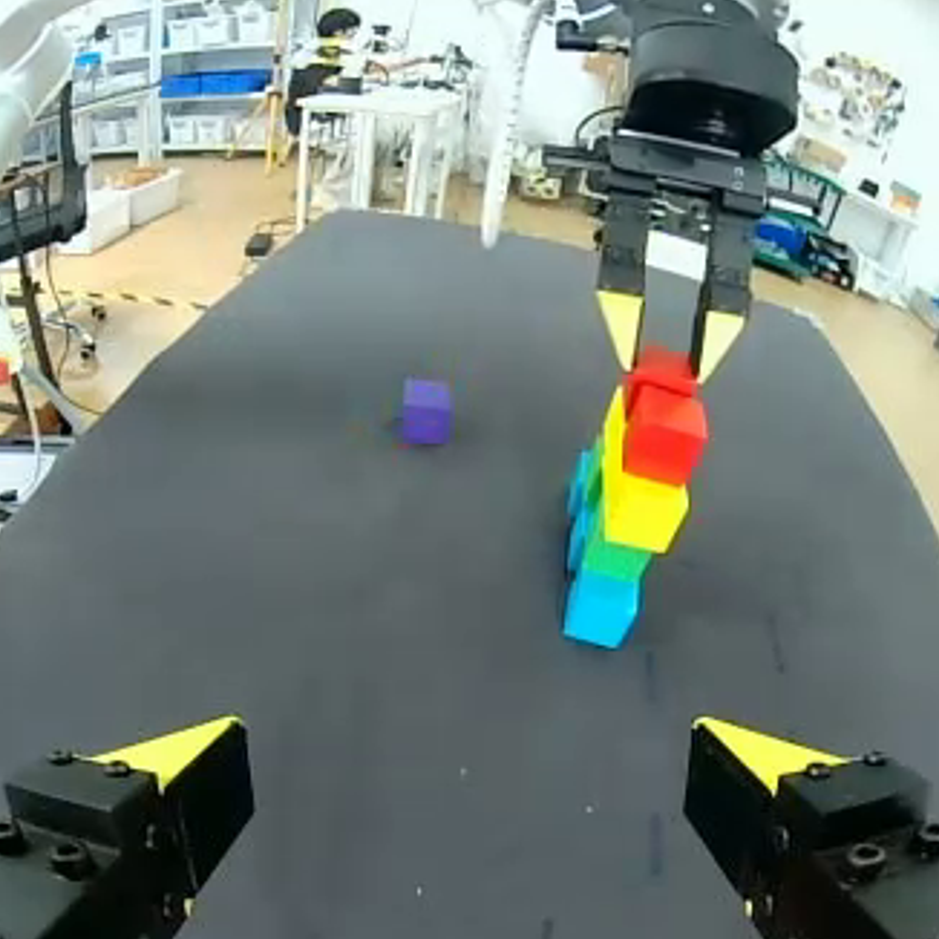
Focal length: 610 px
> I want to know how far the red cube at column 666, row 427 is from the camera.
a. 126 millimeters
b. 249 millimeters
b
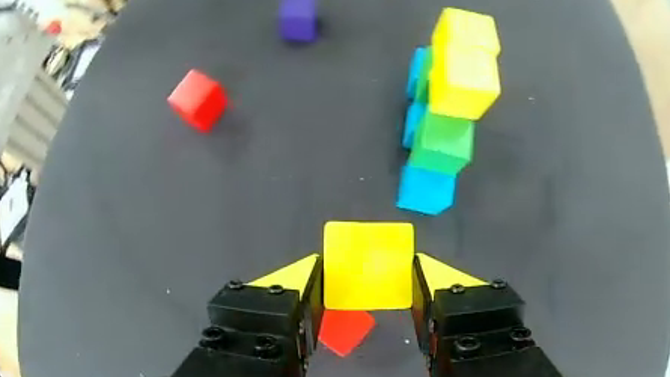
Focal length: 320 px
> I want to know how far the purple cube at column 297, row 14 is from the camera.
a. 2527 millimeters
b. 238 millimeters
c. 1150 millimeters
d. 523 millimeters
b
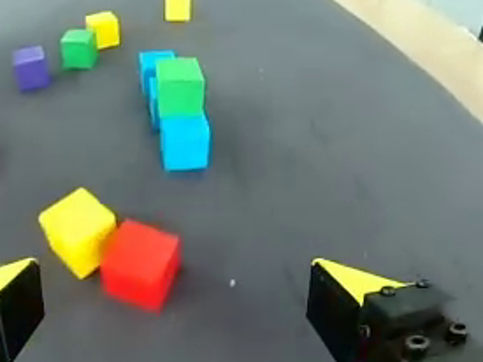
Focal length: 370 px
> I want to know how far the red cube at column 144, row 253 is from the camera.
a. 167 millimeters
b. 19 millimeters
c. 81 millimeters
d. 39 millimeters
a
